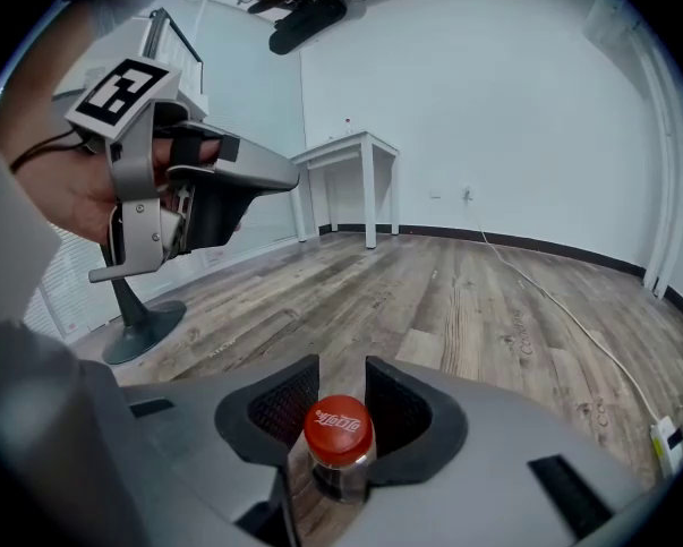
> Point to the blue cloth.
The camera can't see the blue cloth from here.
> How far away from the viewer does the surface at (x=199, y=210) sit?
4.6 inches
